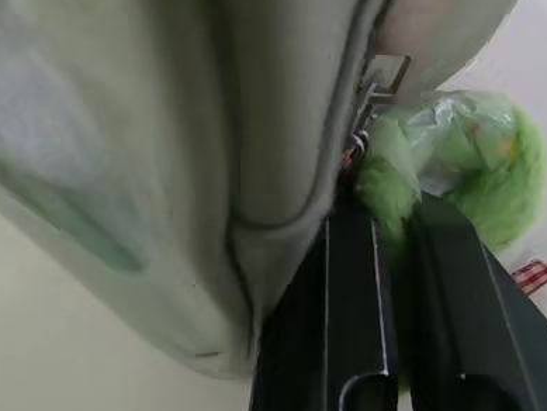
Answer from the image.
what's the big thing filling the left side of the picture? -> a pale greyish bag, by the look of it
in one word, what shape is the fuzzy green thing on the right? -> curved
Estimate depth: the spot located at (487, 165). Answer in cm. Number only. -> 9.3
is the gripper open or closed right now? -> it looks mostly closed, with only a narrow gap between the two black fingers.
